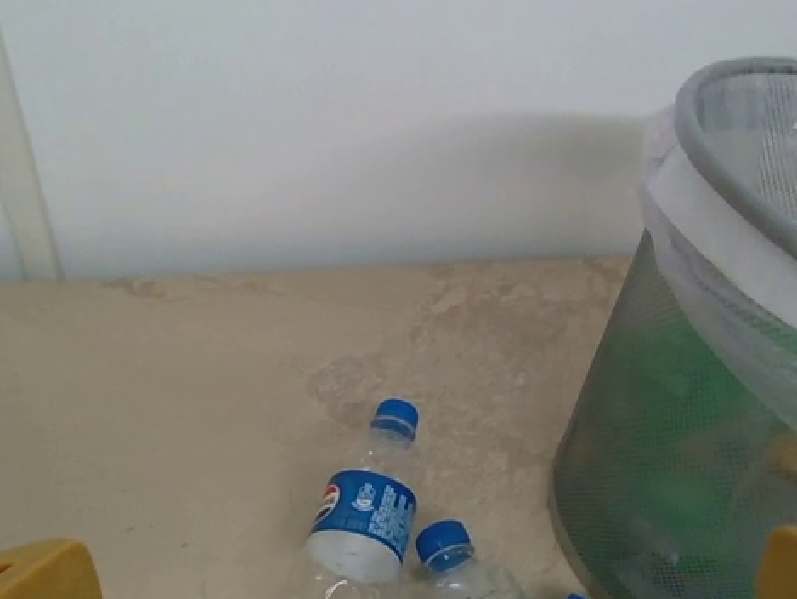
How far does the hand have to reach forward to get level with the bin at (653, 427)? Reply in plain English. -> Counting only the direction the gripper points, the bin at (653, 427) is ahead of the jaw tips by 21.7 cm.
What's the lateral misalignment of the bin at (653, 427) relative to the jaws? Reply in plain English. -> Lining my fingers up with the bin at (653, 427) takes a sideways move of 12.1 cm right.
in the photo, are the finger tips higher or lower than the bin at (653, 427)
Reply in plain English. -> In the photo, the finger tips appear lower than the bin at (653, 427).
